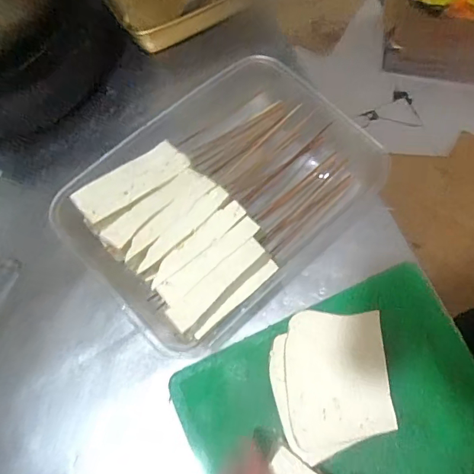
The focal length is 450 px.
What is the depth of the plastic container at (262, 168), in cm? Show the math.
Opposite edges: (117, 293), (328, 100)
True span ~ 36.0 cm
Span in the image = sqrt((328 - 117)**2 + (293 - 100)**2) = 286 px
Depth = focal length * true span / span in the image = 450 * 36.0 / 286 = 56.6 cm
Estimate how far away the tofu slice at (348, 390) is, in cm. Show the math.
Opposite edges: (314, 311), (314, 452)
True span ~ 14.2 cm
Span in the image = 452 - 311 = 141 px
Depth = focal length * true span / span in the image = 450 * 14.2 / 141 = 45.3 cm
